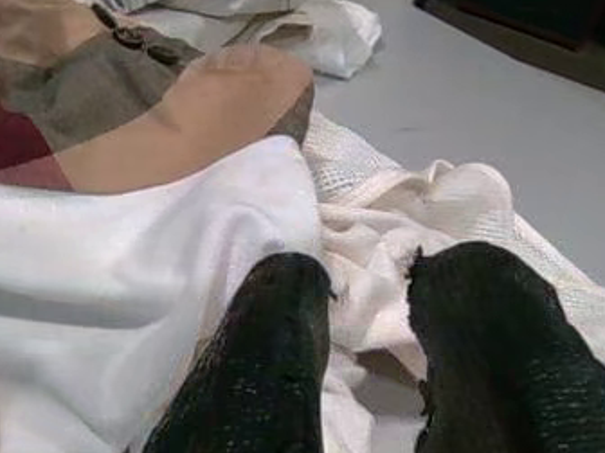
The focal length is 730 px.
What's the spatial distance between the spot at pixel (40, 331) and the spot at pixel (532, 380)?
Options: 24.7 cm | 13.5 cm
13.5 cm
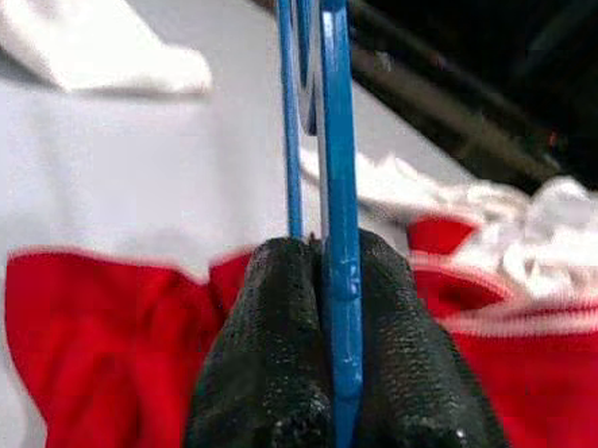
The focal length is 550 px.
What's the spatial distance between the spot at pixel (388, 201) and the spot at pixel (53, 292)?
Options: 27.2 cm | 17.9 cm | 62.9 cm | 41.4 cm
27.2 cm
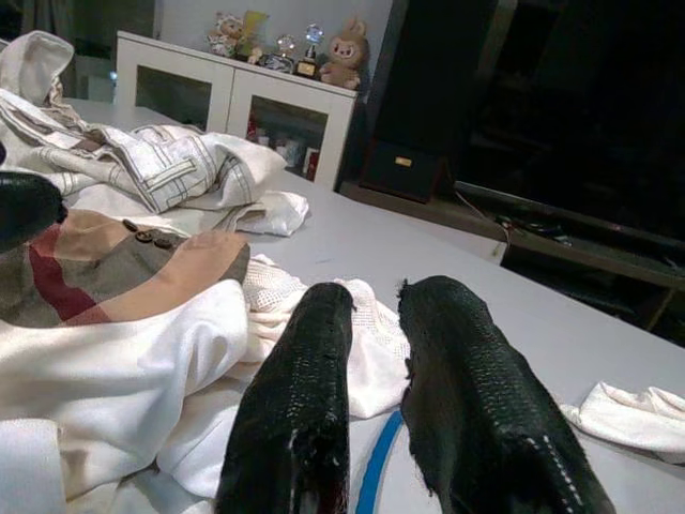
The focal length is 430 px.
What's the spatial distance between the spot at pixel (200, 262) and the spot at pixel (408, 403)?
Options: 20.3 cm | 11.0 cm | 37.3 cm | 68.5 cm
20.3 cm
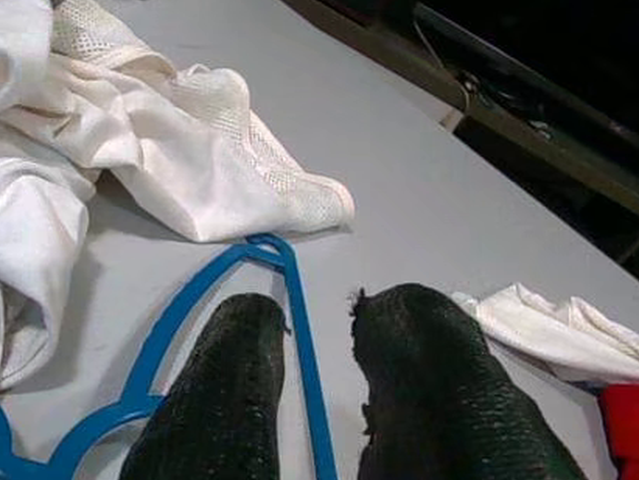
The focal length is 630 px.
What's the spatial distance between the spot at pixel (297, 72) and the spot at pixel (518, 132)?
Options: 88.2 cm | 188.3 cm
88.2 cm
